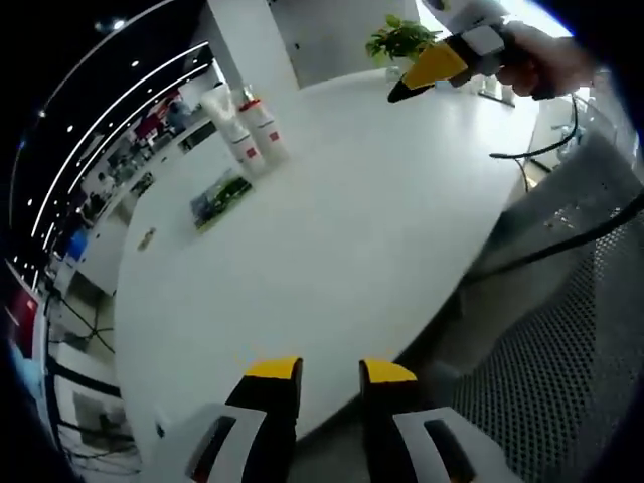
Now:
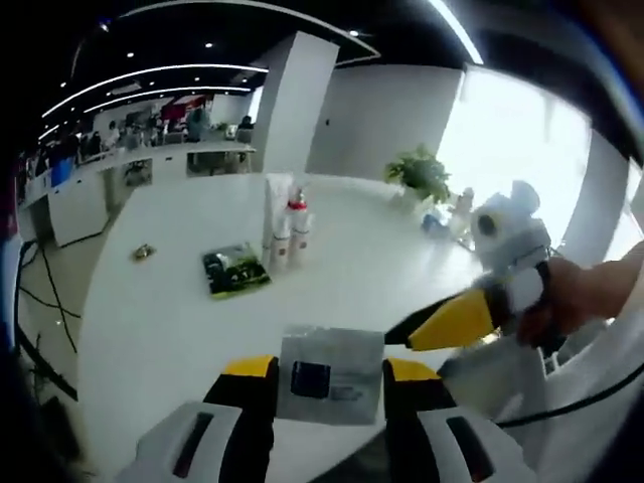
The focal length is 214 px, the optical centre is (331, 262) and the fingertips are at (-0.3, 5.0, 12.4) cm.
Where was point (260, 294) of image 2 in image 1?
[245, 203]
